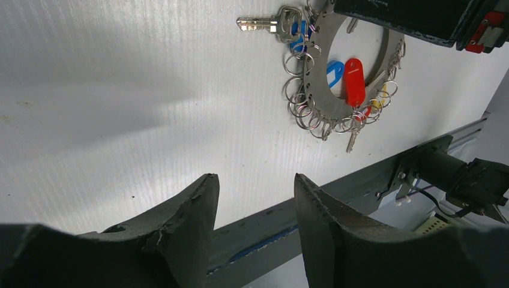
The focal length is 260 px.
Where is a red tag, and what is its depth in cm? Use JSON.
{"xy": [354, 73], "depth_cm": 26.2}
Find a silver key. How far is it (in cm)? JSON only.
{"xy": [278, 23], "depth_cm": 19.2}
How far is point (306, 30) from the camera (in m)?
0.206
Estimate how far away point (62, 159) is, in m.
0.152
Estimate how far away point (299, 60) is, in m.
0.224
